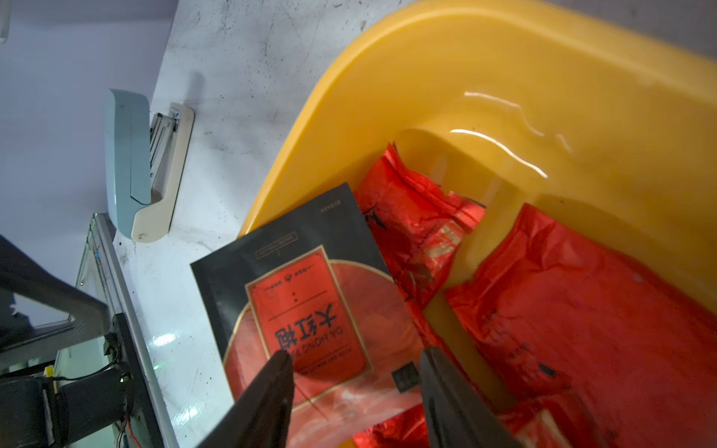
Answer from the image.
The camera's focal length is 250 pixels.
### Please give the horizontal and the vertical move that line up the jaws with the red pouch seen at 571,318. Report lengths in cm.
7.1 to the right / 2.3 up

### To aim at the plain yellow storage box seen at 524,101, where should the TCP go, across and up or down in cm?
5.7 to the right / 8.3 up

### i need the depth for the plain yellow storage box
Report lengths in cm.
8.5

